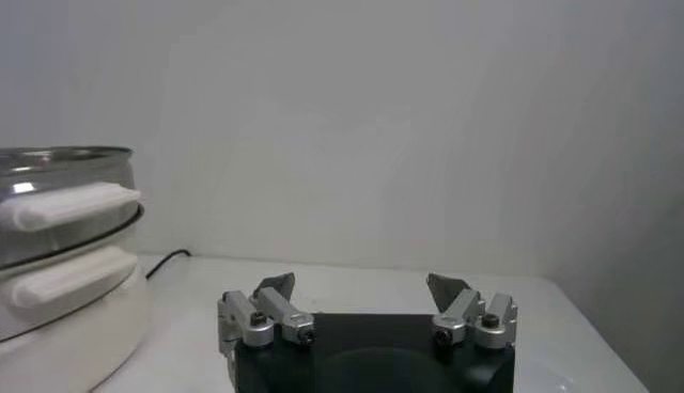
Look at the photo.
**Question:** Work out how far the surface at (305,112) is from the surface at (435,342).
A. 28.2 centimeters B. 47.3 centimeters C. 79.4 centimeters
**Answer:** B

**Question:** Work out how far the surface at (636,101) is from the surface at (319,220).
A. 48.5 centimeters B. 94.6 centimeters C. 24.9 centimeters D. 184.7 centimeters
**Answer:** A

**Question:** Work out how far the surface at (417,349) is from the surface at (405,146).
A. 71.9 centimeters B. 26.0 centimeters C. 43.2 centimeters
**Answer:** C

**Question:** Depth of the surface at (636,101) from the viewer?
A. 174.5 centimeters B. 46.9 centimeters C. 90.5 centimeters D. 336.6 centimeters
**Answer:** B

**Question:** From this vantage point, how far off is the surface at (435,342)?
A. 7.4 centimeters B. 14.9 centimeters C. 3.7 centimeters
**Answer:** B

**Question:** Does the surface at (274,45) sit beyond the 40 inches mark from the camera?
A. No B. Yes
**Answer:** A

